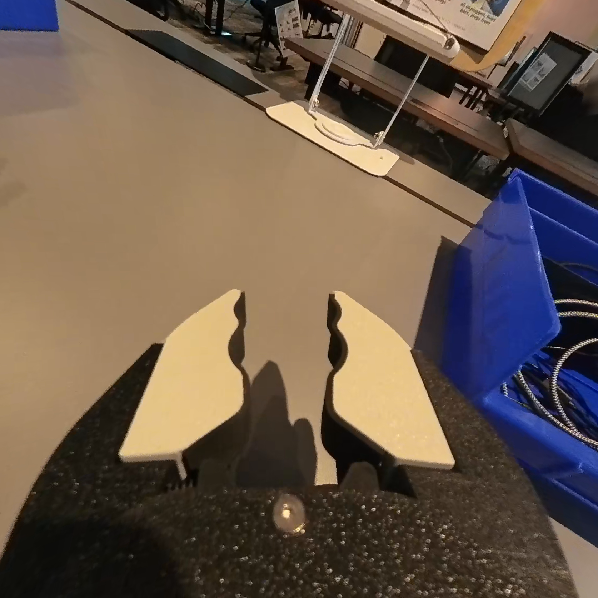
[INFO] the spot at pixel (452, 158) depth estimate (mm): 1527
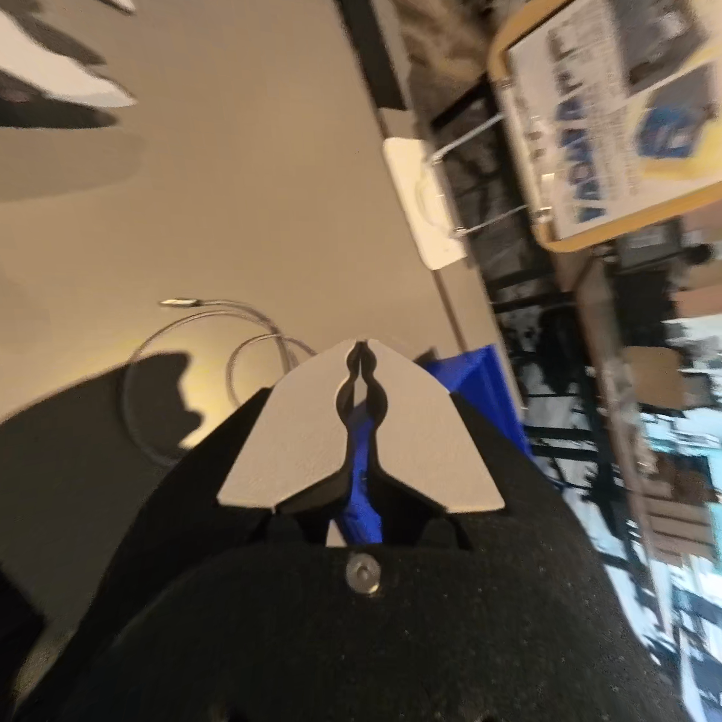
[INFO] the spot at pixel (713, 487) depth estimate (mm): 1973
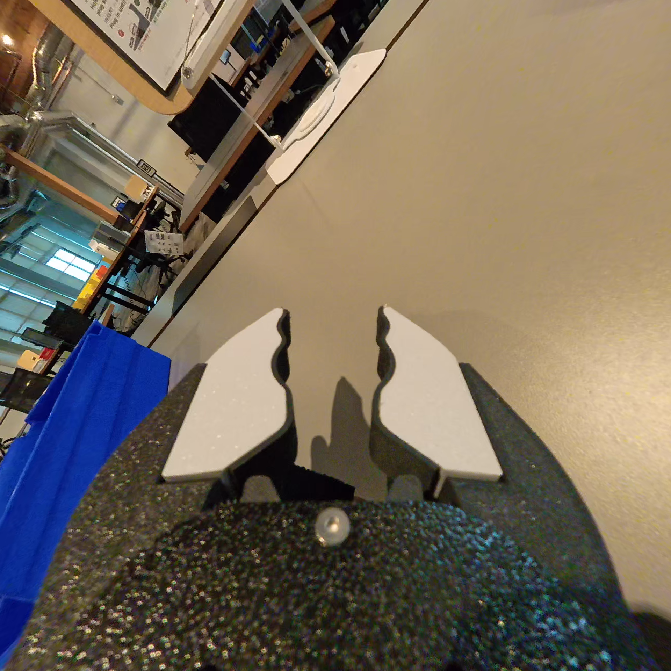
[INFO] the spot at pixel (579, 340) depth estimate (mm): 111
